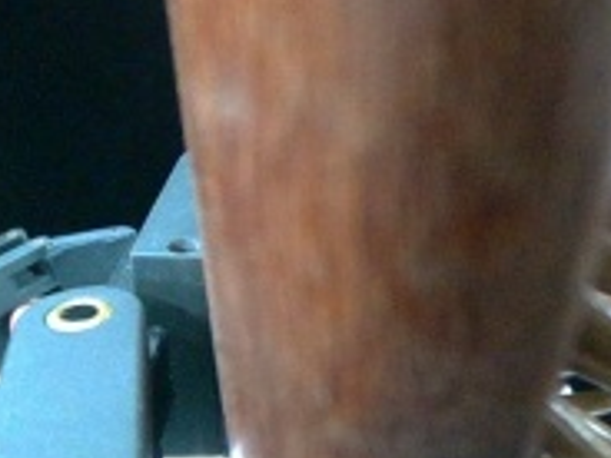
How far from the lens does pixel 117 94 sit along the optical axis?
1.215 meters

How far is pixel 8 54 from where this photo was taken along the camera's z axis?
1.128 meters

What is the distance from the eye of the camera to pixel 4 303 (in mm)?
299

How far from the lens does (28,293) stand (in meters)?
0.305

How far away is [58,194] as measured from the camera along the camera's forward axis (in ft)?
4.057

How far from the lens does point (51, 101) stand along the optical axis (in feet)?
3.872

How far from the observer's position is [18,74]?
1145 mm

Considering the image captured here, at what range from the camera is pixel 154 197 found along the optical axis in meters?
1.299

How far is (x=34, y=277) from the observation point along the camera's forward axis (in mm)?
307
